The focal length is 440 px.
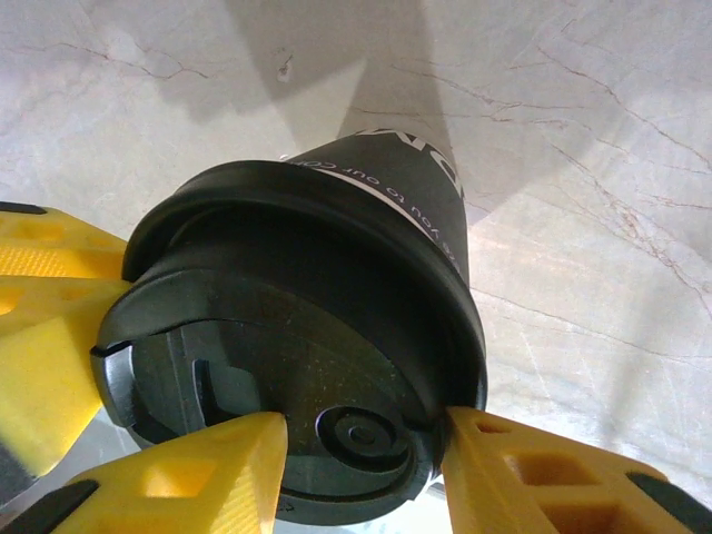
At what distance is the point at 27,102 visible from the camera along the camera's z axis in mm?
223

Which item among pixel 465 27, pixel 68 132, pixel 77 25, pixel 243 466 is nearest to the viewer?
pixel 243 466

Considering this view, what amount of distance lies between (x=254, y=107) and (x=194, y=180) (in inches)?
4.47

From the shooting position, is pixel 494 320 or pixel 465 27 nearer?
pixel 465 27

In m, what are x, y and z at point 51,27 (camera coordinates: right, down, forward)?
(-0.136, -0.110, 0.198)

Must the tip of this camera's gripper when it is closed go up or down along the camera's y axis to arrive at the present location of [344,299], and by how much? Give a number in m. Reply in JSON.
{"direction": "up", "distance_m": 0.030}

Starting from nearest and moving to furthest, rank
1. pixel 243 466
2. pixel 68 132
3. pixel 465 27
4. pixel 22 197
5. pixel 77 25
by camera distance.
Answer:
pixel 243 466 < pixel 465 27 < pixel 77 25 < pixel 68 132 < pixel 22 197

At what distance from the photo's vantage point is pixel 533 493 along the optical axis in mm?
59

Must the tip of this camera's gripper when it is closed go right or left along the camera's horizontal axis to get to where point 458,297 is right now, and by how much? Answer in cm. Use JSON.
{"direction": "right", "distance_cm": 1.9}

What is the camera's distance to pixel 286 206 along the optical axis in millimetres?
77

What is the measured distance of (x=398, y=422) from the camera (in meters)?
0.081

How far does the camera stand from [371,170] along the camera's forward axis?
0.104 metres

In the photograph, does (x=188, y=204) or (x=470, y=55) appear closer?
(x=188, y=204)

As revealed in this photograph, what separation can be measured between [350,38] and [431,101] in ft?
0.125

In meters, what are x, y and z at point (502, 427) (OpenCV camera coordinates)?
(0.027, 0.029, 0.079)

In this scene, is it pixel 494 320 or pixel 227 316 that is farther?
pixel 494 320

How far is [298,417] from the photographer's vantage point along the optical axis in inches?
3.47

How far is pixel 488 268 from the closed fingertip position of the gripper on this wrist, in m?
0.120

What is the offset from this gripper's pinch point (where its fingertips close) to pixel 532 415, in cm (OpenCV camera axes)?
(9.2, 4.1, 13.1)

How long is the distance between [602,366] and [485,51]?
146 mm

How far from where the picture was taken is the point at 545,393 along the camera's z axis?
0.703 feet

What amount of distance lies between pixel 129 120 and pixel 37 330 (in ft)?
0.527

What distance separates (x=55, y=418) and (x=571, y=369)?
7.91 inches

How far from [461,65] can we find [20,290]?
0.149 meters

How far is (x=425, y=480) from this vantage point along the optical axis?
0.287 feet

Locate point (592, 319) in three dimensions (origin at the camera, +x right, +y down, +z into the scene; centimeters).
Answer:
(10.5, 2.2, 18.8)

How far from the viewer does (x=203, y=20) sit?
0.577ft
